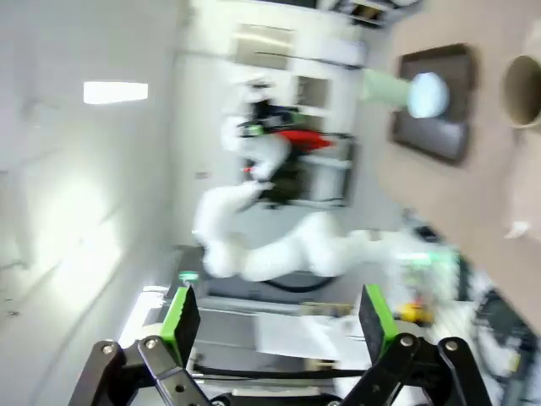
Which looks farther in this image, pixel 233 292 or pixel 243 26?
pixel 233 292

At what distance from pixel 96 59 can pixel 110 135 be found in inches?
26.33

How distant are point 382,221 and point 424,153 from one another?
2296 mm

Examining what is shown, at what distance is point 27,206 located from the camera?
131.9 centimetres

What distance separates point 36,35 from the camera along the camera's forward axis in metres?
1.11

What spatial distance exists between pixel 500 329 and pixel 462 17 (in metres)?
0.72

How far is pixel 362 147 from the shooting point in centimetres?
358.5

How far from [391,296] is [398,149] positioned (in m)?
0.59

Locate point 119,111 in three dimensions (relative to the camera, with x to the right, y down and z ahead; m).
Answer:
(-1.359, -0.861, 2.362)

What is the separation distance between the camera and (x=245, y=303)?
454.2cm

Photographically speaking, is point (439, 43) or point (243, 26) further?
point (243, 26)

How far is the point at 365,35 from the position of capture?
11.432 feet

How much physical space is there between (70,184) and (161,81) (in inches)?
77.99

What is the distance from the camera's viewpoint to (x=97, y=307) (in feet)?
7.10

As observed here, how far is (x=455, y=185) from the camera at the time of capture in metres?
0.60

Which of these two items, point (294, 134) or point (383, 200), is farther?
point (294, 134)

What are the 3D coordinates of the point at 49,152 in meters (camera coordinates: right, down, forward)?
(-1.364, -0.344, 1.485)

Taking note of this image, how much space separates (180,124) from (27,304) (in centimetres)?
319.6

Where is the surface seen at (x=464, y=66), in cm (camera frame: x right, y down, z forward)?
(42.3, -31.8, 53.8)

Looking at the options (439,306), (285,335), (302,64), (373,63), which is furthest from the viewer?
(302,64)

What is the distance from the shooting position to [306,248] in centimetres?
93.8

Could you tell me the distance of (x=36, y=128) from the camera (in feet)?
4.33

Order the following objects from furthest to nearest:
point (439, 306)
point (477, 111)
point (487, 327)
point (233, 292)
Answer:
point (233, 292)
point (439, 306)
point (487, 327)
point (477, 111)
